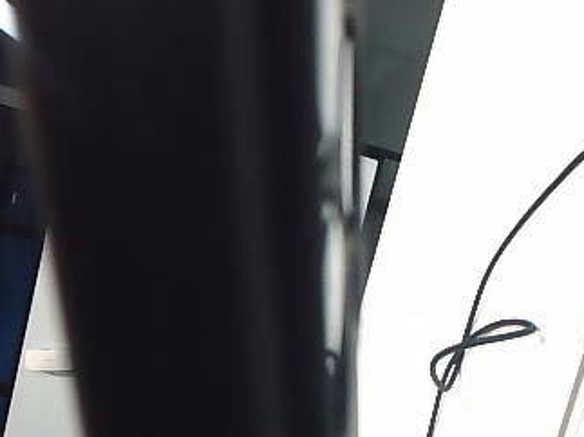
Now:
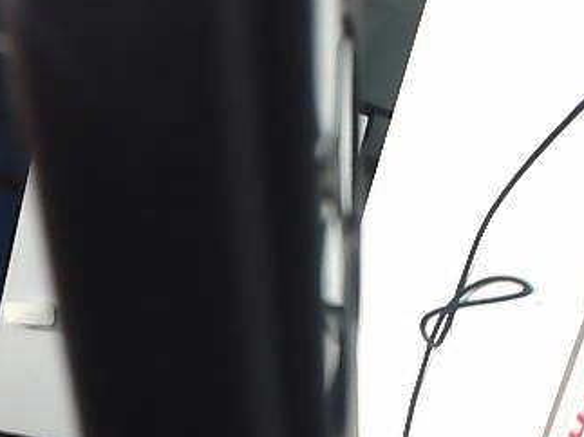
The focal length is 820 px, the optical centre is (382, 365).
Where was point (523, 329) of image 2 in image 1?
[527, 371]
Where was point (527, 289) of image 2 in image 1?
[531, 328]
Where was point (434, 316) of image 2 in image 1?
[445, 357]
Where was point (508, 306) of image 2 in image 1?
[515, 344]
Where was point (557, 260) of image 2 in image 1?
[557, 308]
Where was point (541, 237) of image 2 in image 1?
[542, 285]
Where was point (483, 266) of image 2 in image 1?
[488, 312]
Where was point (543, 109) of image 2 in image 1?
[540, 162]
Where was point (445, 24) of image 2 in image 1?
[447, 77]
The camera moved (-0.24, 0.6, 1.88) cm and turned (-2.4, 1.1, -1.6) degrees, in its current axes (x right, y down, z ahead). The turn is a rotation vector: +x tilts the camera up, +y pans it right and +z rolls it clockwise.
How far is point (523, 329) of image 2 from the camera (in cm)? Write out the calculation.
Match in image 1: (527, 371)
Lens distortion: small
Corrected for the turn = (527, 371) rotated by (2.4, -1.1, 1.6) degrees = (511, 340)
Shift in x = 511 - 523 = -12 px
Pixels from centre = 511 - 382 = 129 px
Depth = (focal length × move right - pixels from centre × move ahead) / shift = (820 × (-0.24) - 129 × 1.88) / (-12) = (-196.8 - 242.52) / (-12) = -439.32 / (-12) = 36.6 cm
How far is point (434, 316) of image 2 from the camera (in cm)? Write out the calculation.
Match in image 1: (445, 357)
Lens distortion: small
Corrected for the turn = (445, 357) rotated by (2.4, -1.1, 1.6) degrees = (430, 324)
Shift in y = 324 - 316 = 8 px, too small to triangulate
Estimated depth ≈ 51.1 cm
